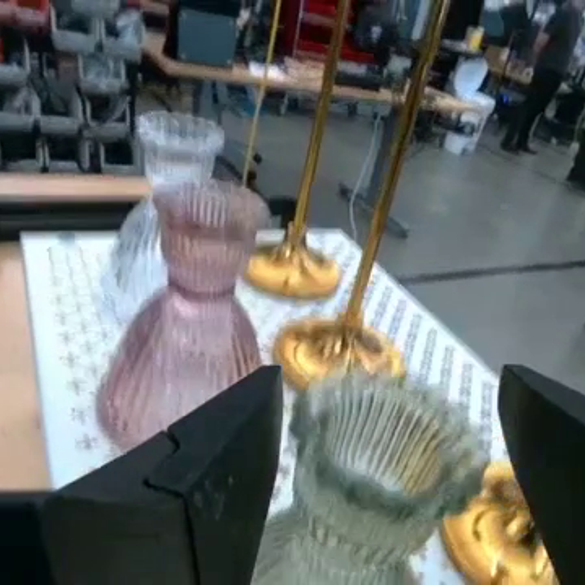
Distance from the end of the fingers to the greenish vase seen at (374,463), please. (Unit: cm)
1.8cm

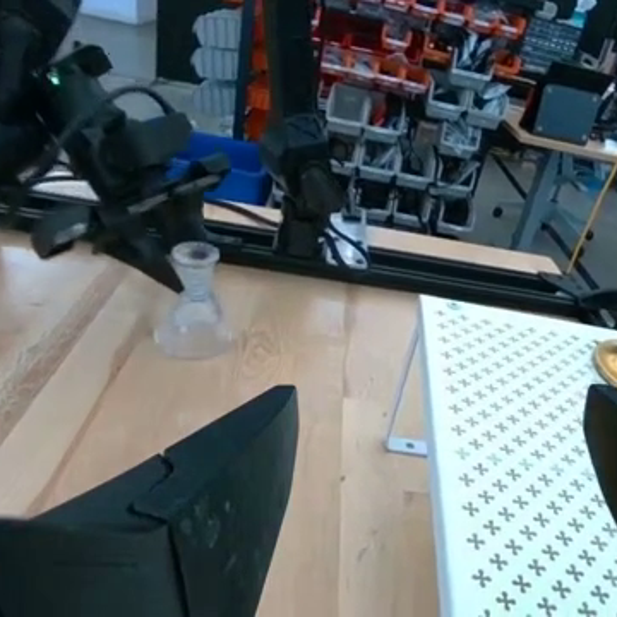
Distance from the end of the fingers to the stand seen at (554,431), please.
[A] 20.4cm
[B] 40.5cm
A

